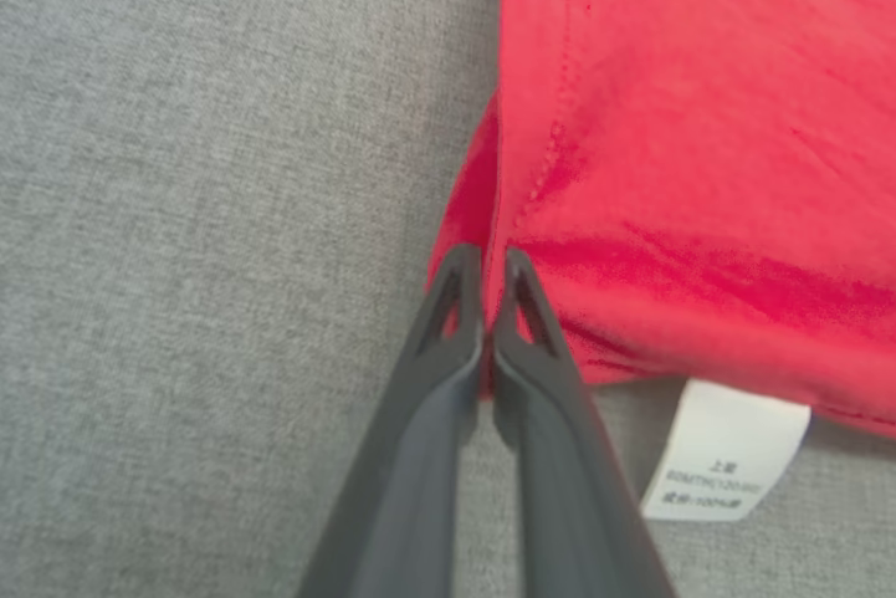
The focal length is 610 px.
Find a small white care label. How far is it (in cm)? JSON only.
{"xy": [735, 438], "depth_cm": 12.6}
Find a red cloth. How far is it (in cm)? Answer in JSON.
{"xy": [829, 202], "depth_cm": 15.5}
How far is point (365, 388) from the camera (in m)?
0.114
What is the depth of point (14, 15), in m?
0.119
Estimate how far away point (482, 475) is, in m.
0.116
